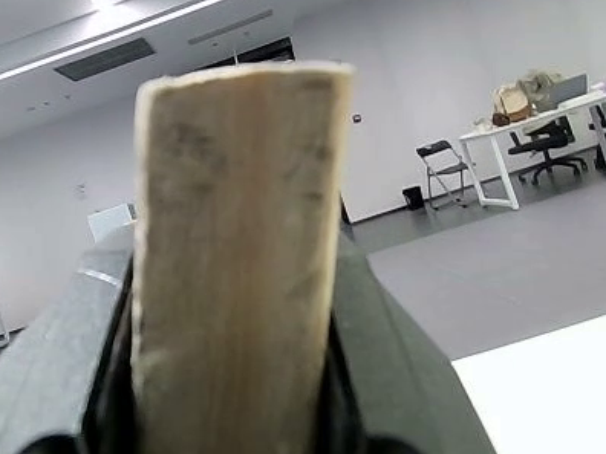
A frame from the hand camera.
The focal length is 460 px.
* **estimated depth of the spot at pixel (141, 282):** 0.059 metres
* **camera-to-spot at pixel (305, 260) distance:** 0.062 metres
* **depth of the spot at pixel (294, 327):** 0.062 metres
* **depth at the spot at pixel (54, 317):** 0.060 metres
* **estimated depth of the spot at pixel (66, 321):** 0.060 metres
